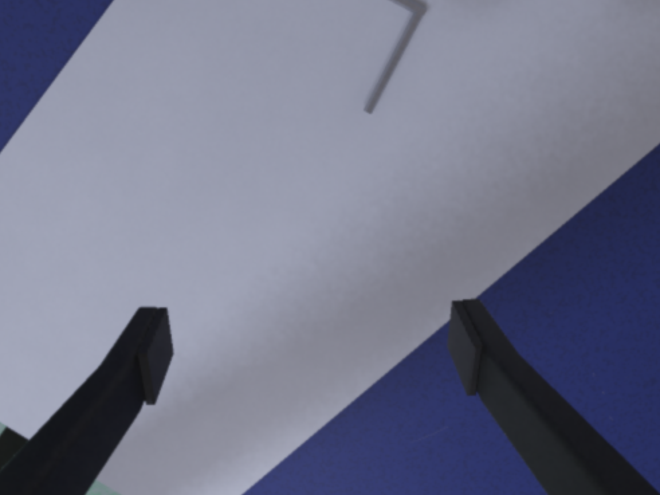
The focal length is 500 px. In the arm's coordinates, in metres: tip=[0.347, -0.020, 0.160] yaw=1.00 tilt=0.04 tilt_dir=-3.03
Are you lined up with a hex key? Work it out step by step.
Hex key: at (400, 46)
Where the gripper would land: (315, 152)
Offset right in the picture ≈ 0.045 m
Offset up in the picture ≈ 0.057 m
Picture right, in the arm's axes = (cos(yaw), sin(yaw)) = (cos(1.00), sin(1.00)) = (0.540, 0.841)
Picture up, in the arm's axes = (-sin(yaw), cos(yaw)) = (-0.841, 0.540)
Move = offset right · picture right + offset up · picture up = 0.045 · (0.540, 0.841) + 0.057 · (-0.841, 0.540) = (-0.024, 0.069) m
Goal = tip + move = (0.347, -0.020) + (-0.024, 0.069) = (0.323, 0.049) m
Distance to move = √((-0.024)² + 0.069²) = 0.073 m
Lined up (within 0.02 m)? 0.073 ≥ 0.02, so no
